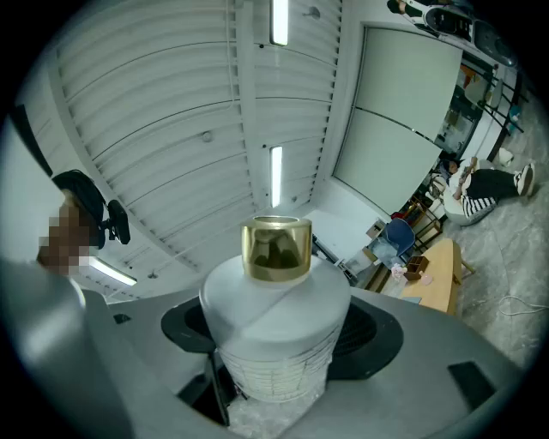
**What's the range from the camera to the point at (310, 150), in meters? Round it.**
2.53 m

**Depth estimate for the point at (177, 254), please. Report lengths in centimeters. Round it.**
207 cm

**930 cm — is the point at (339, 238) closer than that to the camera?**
Yes

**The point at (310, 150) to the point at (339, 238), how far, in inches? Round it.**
109 in

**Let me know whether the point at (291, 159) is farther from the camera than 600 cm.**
No

